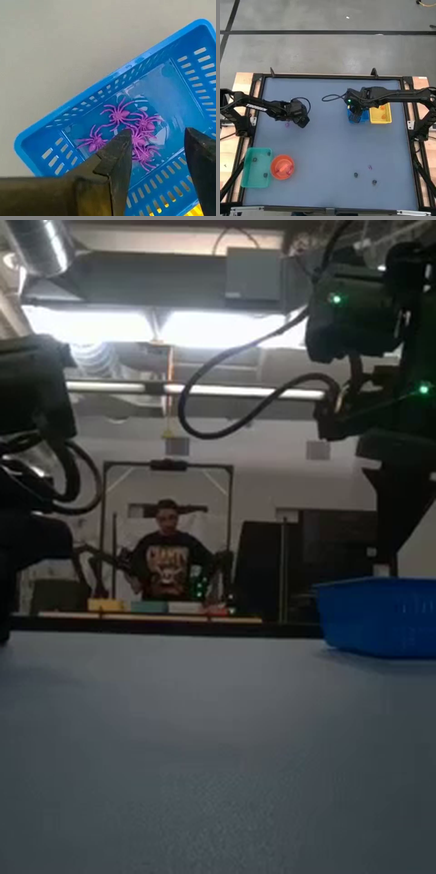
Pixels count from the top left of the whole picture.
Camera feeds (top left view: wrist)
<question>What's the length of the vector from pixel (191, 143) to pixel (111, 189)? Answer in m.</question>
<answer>About 0.047 metres, straight-line.</answer>
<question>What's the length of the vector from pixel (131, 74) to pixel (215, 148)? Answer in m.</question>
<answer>About 0.094 metres, straight-line.</answer>
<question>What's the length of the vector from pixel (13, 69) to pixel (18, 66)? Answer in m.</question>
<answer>About 0.005 metres, straight-line.</answer>
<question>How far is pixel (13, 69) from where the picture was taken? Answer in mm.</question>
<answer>I'd estimate 178 millimetres.</answer>
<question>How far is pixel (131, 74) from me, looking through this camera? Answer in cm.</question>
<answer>Estimated at 15.2 centimetres.</answer>
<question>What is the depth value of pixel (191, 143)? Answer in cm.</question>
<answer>I'd estimate 8.7 centimetres.</answer>
